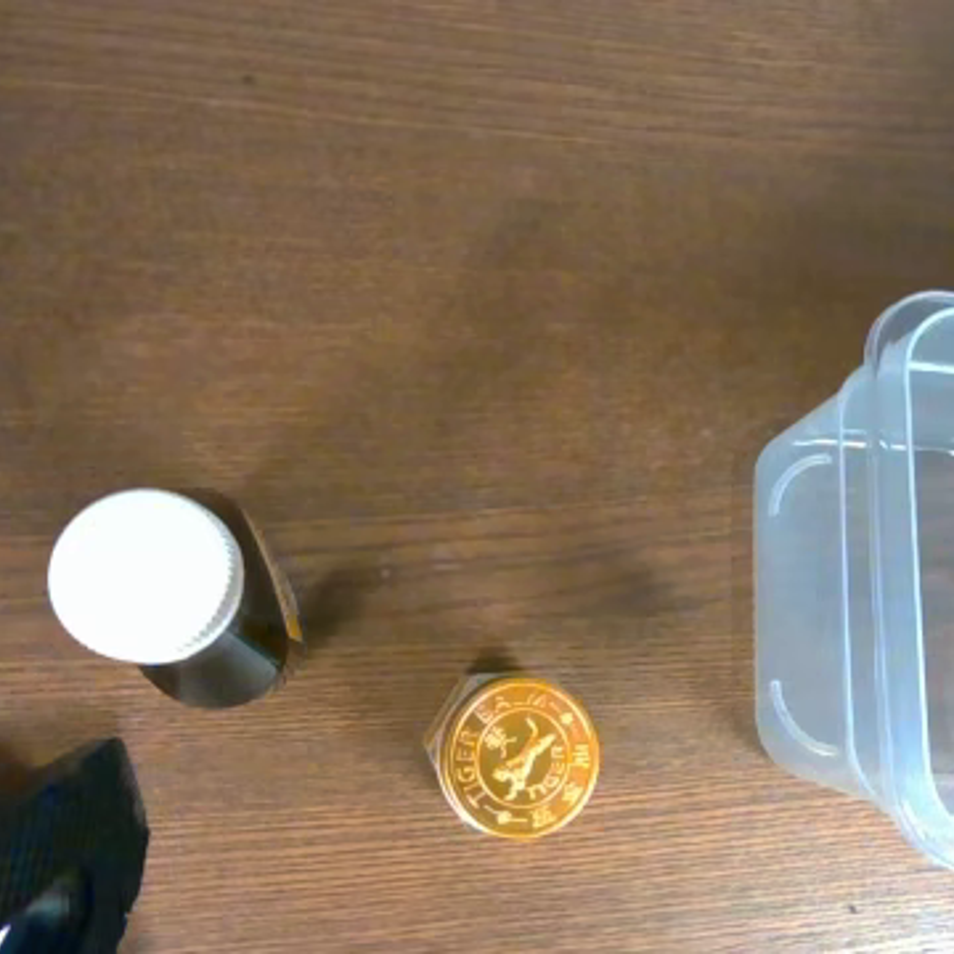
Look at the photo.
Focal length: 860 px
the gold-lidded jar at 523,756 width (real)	0.041 m
